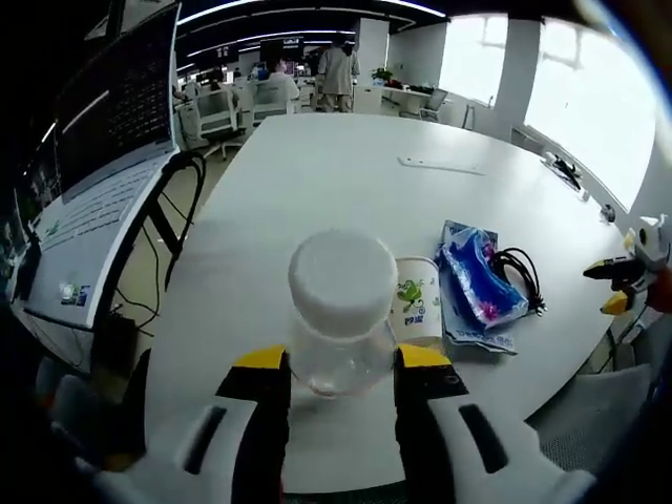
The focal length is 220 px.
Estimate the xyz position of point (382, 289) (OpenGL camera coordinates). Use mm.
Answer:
(12, -12, -65)

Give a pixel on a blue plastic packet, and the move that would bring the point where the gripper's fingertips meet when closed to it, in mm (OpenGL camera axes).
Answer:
(477,287), offset (171, 5, -113)

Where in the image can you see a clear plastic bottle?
(340, 326)

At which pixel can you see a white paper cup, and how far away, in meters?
[418, 306], 0.187 meters

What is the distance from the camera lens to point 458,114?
2.825m

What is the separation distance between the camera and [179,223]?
4.895 feet

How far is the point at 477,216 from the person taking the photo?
0.385 metres

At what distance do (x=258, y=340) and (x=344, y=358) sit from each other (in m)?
0.168

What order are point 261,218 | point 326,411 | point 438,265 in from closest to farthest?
point 326,411, point 438,265, point 261,218

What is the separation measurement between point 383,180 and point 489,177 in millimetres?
376

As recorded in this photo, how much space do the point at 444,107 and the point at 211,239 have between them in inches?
149.28

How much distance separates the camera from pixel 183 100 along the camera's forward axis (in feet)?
6.100

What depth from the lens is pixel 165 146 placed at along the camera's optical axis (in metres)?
0.192

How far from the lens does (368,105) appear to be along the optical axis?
2700 mm

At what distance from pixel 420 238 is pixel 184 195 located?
2.265 meters

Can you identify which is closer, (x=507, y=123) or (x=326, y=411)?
(x=326, y=411)

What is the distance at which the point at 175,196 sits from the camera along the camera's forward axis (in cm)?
173.1

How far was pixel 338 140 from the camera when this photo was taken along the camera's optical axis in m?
0.618

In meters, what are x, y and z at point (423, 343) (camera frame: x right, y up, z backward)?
(0.075, -0.087, -0.183)

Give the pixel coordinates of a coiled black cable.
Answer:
[522,275]

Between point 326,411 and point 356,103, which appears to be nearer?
point 326,411

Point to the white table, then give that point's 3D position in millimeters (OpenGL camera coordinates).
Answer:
[336, 179], at (-12, 148, -441)
